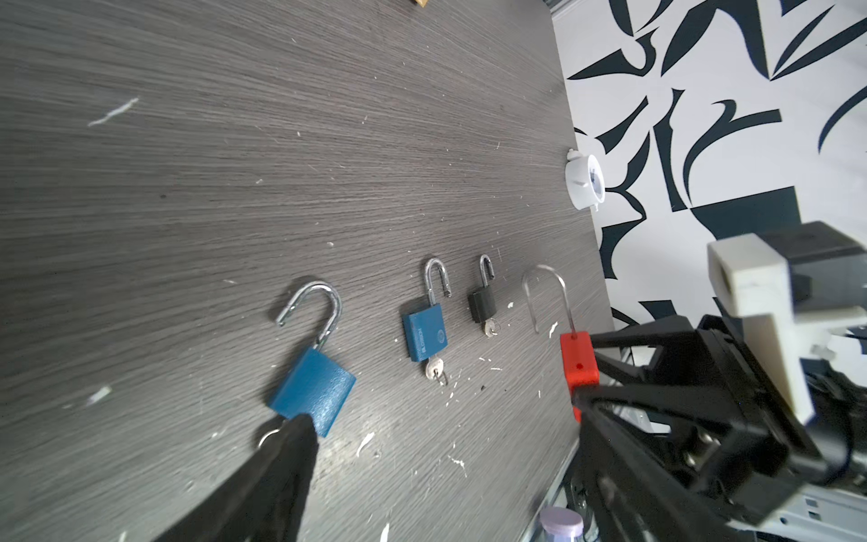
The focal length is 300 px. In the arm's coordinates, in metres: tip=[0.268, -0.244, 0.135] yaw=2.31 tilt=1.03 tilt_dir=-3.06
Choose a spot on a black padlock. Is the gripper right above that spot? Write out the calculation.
Black padlock: pixel (483, 307)
Where the gripper would land: (299, 400)
Offset right in the image ≈ 0.172 m
Offset up in the image ≈ 0.064 m
Image right, in the arm's axes = (cos(yaw), sin(yaw)) = (cos(2.31), sin(2.31)) = (-0.674, 0.739)
Image up, in the arm's axes = (-sin(yaw), cos(yaw)) = (-0.739, -0.674)
Move = offset right · image right + offset up · image up = 0.172 · (-0.674, 0.739) + 0.064 · (-0.739, -0.674) = (-0.163, 0.084) m
New position = tip + move = (0.268, -0.244) + (-0.163, 0.084) = (0.105, -0.160) m
Distance to move = √((-0.163)² + 0.084²) = 0.183 m
Lined up (within 0.02 m)? 0.183 ≥ 0.02, so no
